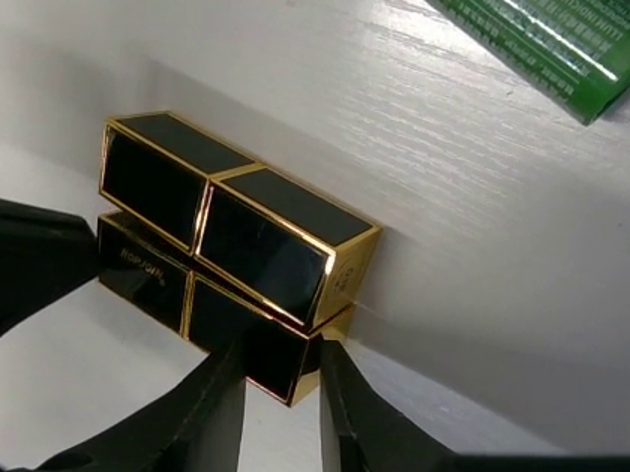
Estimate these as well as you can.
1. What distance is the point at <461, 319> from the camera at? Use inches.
5.3 in
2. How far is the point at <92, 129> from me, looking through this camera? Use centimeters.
18.8 cm
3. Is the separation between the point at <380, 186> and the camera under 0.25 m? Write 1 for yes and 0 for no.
1
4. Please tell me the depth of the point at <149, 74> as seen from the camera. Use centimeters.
16.9 cm
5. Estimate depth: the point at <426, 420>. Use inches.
5.8 in
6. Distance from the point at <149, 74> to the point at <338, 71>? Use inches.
2.4 in
